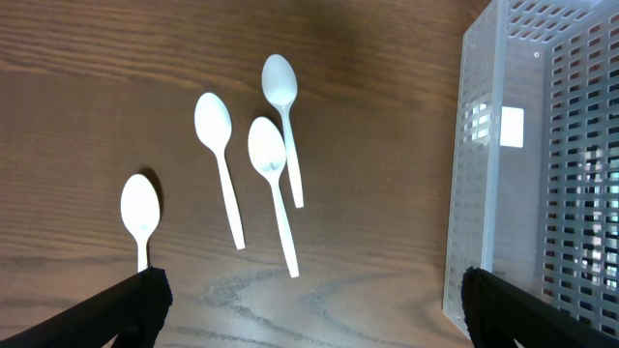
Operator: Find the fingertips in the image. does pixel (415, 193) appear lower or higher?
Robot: Higher.
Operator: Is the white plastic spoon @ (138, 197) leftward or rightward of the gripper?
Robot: Left.
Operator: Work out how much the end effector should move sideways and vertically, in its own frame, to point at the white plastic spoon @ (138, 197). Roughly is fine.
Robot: Left: 0.18 metres, then down: 0.09 metres.
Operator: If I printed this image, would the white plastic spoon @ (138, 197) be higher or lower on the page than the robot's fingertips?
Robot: Higher.
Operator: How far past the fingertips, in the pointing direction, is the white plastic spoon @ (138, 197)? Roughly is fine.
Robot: About 0.21 metres.
